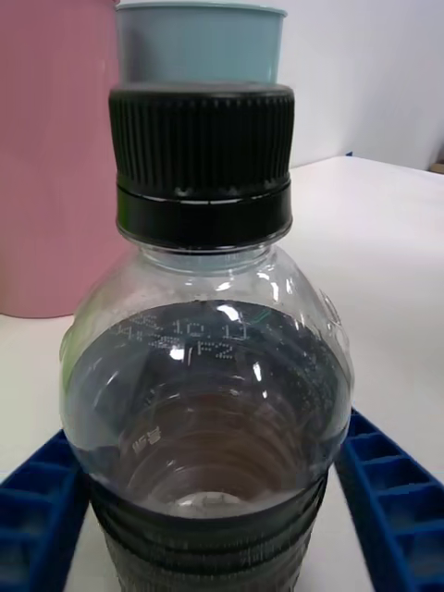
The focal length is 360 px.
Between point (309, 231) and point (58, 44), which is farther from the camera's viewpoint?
point (309, 231)

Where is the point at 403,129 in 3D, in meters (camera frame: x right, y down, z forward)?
(0.500, -0.462, 0.984)

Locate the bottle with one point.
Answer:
(209, 388)

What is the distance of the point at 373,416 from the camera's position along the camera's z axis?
226mm

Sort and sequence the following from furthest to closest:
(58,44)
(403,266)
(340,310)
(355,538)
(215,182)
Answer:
(403,266)
(340,310)
(58,44)
(355,538)
(215,182)

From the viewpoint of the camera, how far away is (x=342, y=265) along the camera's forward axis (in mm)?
394

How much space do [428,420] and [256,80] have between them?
12.05 inches

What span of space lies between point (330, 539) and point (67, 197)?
0.263m

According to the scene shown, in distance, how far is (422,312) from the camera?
32.1 centimetres

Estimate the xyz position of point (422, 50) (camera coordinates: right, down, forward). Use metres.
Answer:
(0.480, -0.589, 0.857)

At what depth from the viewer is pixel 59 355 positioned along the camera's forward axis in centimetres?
26.8

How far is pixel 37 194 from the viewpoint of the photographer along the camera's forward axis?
0.826 feet

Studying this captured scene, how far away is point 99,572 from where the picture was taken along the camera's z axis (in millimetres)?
157

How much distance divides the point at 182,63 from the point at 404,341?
0.291 metres

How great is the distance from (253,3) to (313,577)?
61.5 centimetres

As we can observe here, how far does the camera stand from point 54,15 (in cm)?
20.6

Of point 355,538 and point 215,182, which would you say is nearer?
point 215,182

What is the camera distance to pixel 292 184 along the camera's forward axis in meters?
0.624
